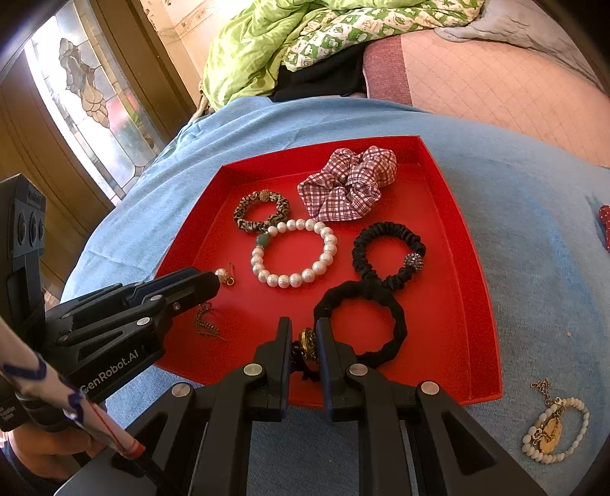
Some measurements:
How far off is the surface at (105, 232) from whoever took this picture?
35.8 cm
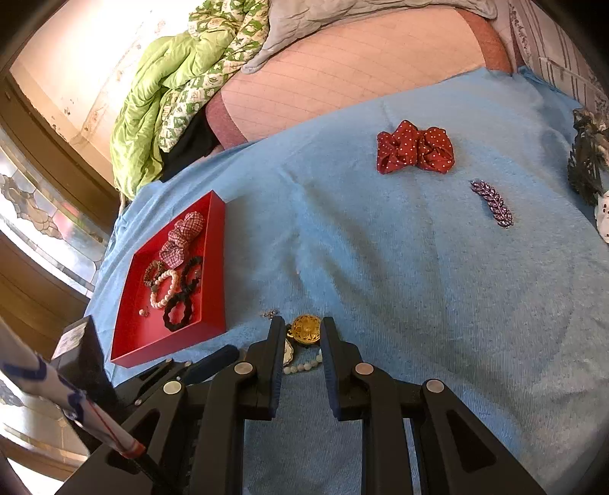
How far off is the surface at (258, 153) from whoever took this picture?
44.0 cm
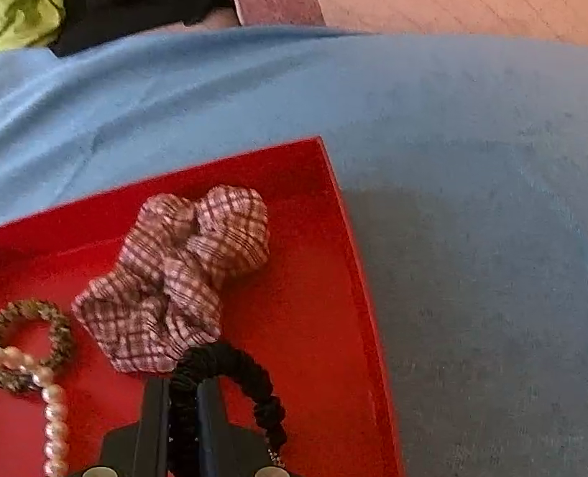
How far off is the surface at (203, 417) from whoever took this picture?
9.5 cm
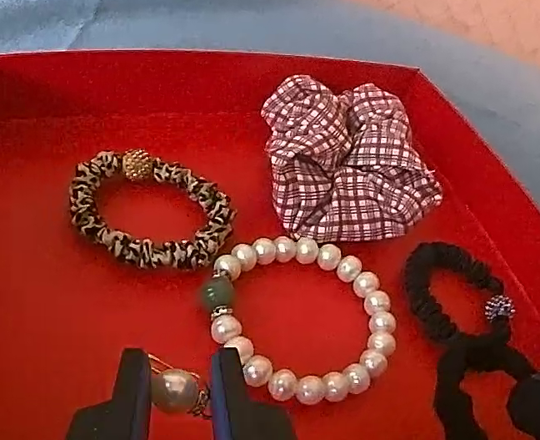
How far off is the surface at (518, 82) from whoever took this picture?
43.6 cm
